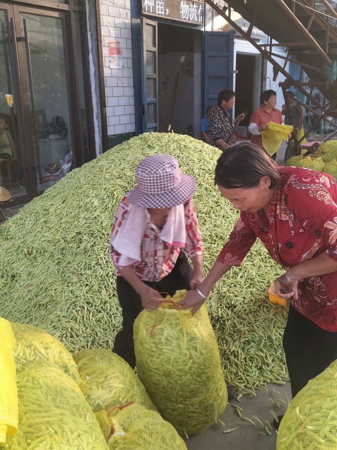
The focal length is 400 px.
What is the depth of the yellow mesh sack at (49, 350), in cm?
185.2
